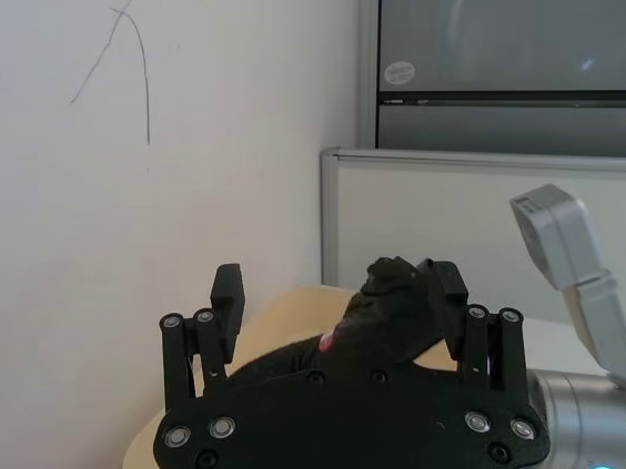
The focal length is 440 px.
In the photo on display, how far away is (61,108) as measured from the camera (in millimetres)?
312

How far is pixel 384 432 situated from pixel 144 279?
1.190 ft

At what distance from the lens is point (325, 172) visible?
0.84 metres

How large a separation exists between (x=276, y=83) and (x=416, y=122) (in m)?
0.53

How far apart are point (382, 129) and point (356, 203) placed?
319 millimetres

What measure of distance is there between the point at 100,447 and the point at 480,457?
0.40 metres

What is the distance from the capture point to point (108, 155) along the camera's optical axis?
14.08 inches

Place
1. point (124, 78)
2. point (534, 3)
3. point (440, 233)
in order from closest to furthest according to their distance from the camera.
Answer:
point (124, 78) → point (440, 233) → point (534, 3)

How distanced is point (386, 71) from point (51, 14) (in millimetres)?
847

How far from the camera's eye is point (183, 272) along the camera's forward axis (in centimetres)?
47.8

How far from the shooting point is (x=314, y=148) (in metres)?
0.80

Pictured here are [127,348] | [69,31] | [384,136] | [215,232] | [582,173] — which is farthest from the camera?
[384,136]

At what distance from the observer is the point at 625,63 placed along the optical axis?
2.924 feet

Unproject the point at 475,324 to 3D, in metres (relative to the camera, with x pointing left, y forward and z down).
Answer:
(-0.056, 0.150, 0.031)

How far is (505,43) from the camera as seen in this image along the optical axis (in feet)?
3.09

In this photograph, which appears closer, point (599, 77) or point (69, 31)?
point (69, 31)

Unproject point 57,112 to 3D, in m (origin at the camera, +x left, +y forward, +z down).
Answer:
(0.180, 0.309, -0.086)

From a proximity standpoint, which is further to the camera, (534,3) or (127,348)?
(534,3)

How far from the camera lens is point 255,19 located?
0.54m

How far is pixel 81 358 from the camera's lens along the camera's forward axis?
0.36 metres

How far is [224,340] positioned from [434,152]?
2.303ft

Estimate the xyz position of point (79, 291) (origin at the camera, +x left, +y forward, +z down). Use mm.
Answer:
(187, 350, 45)
